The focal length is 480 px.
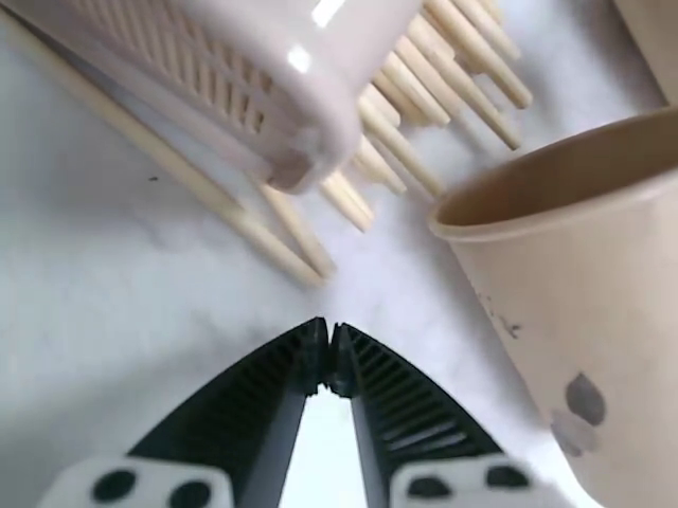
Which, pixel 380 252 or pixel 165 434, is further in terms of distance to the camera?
pixel 380 252

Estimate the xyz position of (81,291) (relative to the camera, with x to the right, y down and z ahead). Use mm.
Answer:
(-69, 10, 124)

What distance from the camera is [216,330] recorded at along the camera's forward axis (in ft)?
0.448

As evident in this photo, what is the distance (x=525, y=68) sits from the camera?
168 mm

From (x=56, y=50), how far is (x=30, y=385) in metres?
0.086

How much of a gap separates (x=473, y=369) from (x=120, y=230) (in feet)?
0.397

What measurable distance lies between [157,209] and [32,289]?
0.120 feet

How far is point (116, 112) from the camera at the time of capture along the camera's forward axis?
0.121 meters

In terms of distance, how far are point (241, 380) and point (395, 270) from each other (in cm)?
6.9

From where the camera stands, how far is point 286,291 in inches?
5.62

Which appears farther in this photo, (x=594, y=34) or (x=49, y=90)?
(x=594, y=34)

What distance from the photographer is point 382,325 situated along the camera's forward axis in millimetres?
154

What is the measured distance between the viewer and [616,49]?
0.590 feet

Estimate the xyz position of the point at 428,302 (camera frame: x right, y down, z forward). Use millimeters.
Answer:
(26, 16, 159)

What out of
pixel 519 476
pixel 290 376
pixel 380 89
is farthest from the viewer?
pixel 380 89

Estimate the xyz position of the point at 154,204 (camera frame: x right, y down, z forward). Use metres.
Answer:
(-0.053, -0.013, 0.129)

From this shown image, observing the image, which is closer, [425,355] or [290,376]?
[290,376]

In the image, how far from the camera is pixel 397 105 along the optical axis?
5.86 inches

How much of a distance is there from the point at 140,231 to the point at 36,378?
0.045m

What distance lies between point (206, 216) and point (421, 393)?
2.99 inches

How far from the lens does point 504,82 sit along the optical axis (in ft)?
0.508

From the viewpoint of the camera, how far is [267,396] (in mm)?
98

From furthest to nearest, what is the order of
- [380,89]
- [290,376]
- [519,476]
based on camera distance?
[380,89] > [290,376] > [519,476]
